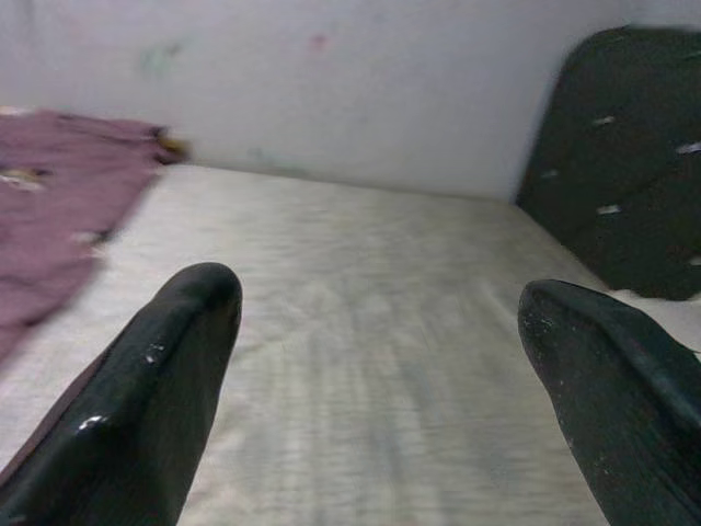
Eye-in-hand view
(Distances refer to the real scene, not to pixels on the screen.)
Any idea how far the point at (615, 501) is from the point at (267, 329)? My estimate is 66.5 cm.
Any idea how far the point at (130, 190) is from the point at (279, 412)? My estimate is 71.6 cm.
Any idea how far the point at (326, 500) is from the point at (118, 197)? My estimate is 80.2 cm.
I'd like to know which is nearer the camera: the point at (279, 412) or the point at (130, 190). The point at (279, 412) is in front.
